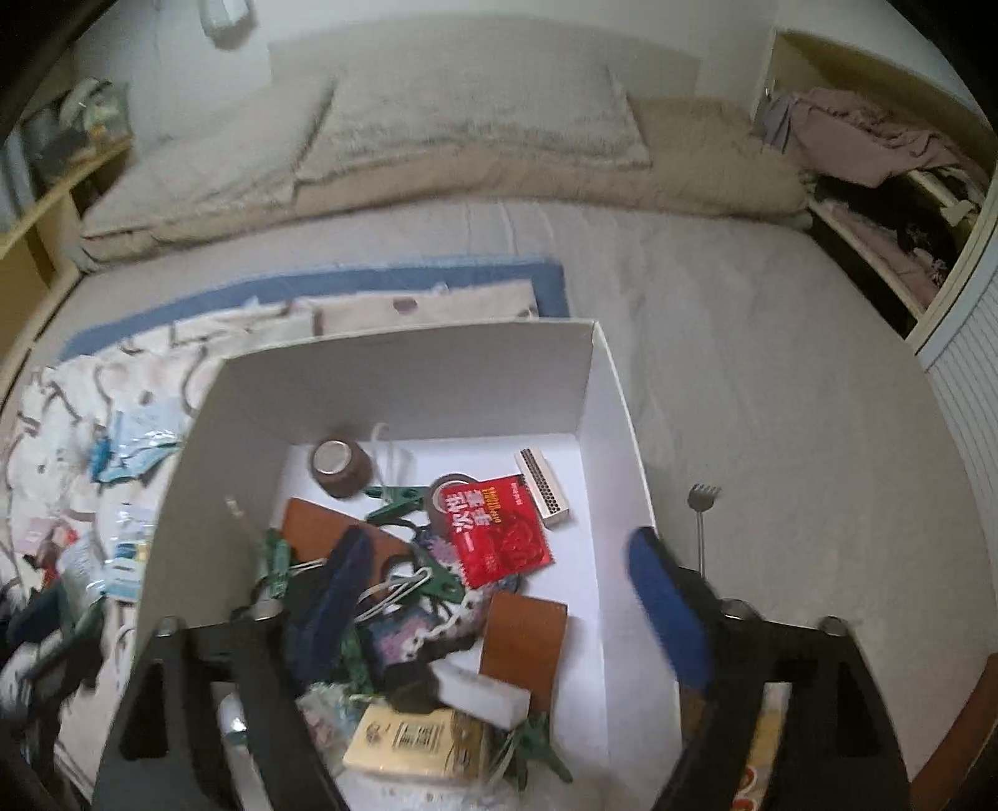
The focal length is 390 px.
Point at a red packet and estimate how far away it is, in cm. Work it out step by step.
Pixel: (497, 533)
Edges: (480, 482), (510, 574)
Apparent span = sqrt((510 - 480)^2 + (574 - 482)^2) = 97 px
True span: about 6.2 cm
Depth = focal length * true span / apparent span = 390 * 6.2 / 97 = 24.9 cm
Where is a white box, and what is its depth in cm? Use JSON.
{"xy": [466, 395], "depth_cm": 26.6}
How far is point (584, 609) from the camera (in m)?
0.233
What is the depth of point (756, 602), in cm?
25.0
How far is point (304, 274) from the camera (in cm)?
45.4
